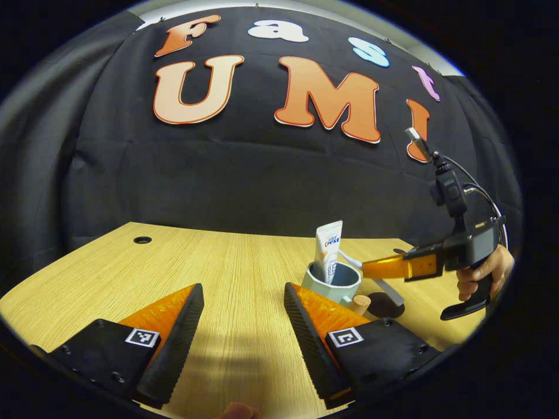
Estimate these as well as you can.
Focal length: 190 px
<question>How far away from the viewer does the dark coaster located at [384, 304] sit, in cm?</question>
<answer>28.0 centimeters</answer>
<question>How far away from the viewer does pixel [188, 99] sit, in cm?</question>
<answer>44.0 centimeters</answer>
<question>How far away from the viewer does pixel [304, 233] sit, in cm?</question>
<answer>62.7 centimeters</answer>
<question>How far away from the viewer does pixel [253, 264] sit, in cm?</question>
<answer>41.1 centimeters</answer>
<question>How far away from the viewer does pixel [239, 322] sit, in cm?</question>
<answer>21.9 centimeters</answer>
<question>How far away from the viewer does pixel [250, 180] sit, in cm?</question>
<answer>55.0 centimeters</answer>
